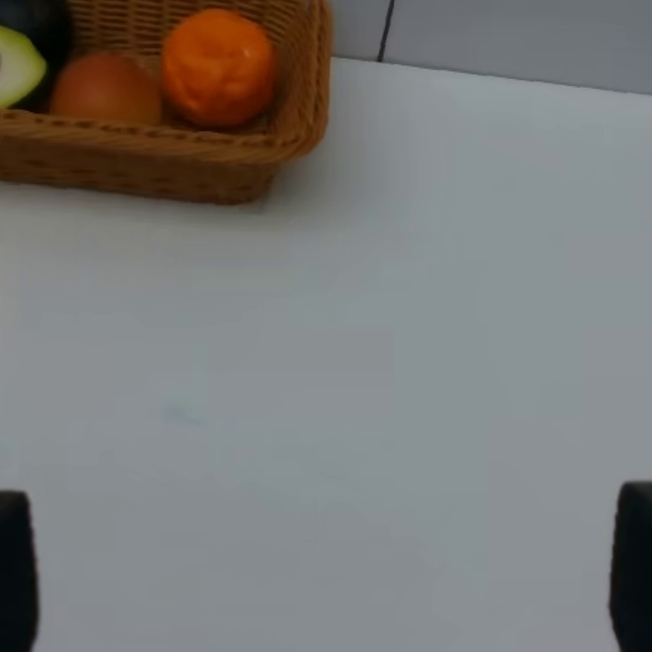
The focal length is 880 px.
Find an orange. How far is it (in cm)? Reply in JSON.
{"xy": [218, 60], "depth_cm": 53.7}
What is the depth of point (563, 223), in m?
0.57
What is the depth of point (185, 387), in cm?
45.3
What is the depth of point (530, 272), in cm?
54.0
